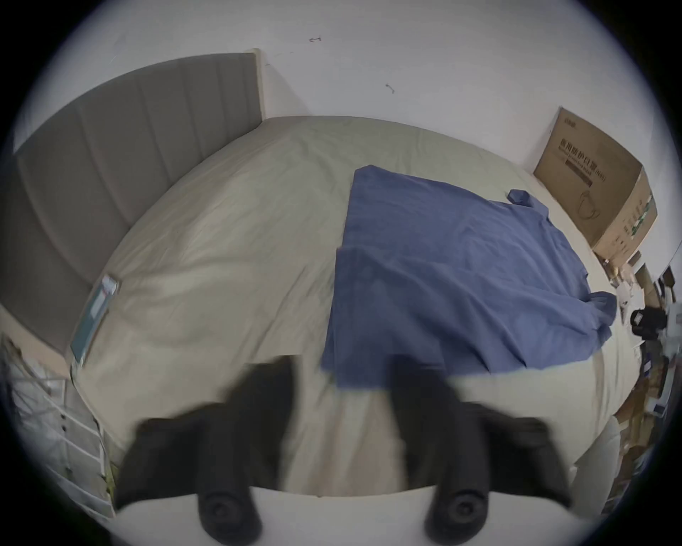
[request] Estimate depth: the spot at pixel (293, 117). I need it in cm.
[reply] roughly 73.1 cm
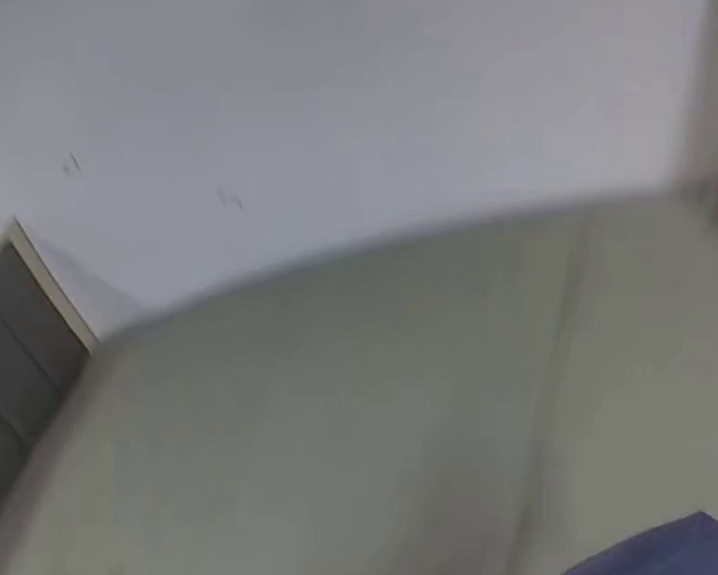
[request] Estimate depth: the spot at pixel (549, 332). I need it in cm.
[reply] roughly 59.1 cm
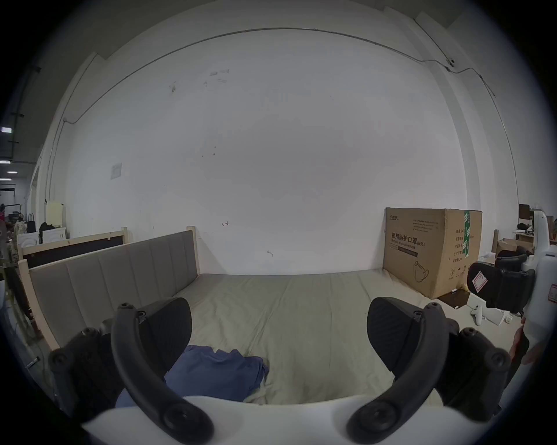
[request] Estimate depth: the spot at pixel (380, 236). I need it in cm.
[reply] roughly 116.3 cm
